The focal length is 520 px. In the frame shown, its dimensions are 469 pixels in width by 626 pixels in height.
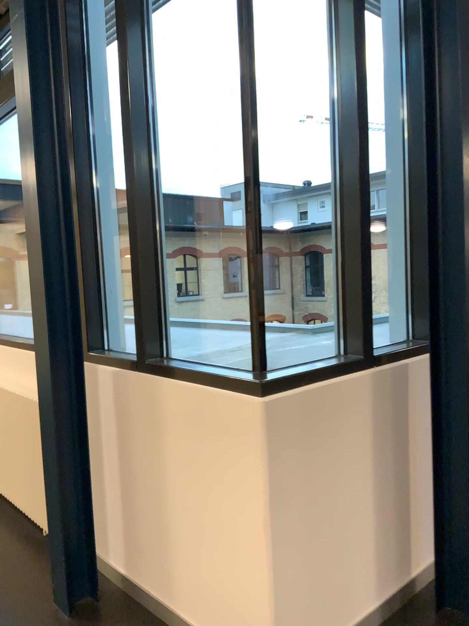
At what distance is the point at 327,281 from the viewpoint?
86.4 inches

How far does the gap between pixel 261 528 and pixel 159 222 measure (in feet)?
4.25

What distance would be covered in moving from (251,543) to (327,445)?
43cm

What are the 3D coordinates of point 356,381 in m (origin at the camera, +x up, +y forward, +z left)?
(-0.29, 2.01, -0.48)

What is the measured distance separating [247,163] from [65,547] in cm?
186

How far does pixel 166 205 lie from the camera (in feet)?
7.78

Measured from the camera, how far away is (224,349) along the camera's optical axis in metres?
2.18

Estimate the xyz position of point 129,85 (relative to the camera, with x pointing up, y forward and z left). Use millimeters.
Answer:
(920, 2180, 434)

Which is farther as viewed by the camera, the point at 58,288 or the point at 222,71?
the point at 222,71

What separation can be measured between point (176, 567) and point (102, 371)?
93 cm

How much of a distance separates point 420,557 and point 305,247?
1470 millimetres

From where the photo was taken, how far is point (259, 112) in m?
3.91

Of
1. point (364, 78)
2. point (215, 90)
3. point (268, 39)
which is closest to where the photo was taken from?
point (364, 78)

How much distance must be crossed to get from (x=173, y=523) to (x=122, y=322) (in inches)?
40.4

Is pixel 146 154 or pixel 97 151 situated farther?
pixel 97 151

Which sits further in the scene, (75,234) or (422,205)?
(75,234)

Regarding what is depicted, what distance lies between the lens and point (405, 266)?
8.28 ft

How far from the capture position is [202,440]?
1950mm

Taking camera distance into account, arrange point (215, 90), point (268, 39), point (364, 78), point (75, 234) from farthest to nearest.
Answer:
point (215, 90) > point (268, 39) > point (75, 234) > point (364, 78)

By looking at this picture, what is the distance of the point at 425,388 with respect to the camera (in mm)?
2248

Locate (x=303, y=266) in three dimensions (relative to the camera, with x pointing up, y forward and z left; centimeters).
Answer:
(17, 220, -29)

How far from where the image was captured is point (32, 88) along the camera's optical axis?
2273 mm

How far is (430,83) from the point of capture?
6.93 feet
